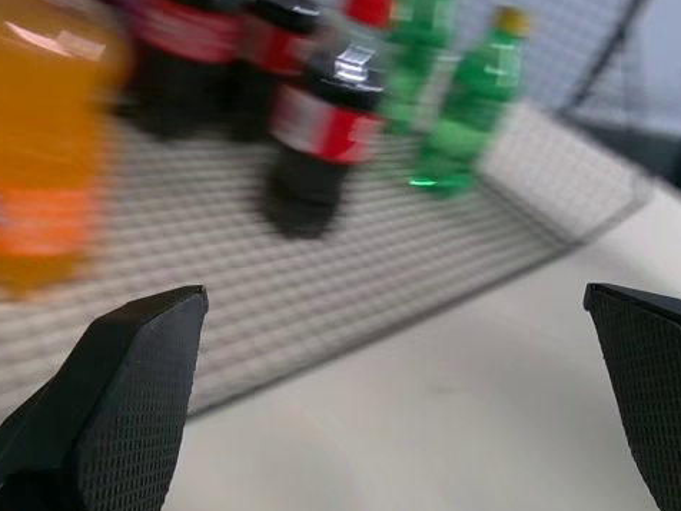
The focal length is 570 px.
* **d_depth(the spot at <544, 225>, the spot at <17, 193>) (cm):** 31
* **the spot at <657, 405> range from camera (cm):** 8
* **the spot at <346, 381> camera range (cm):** 29
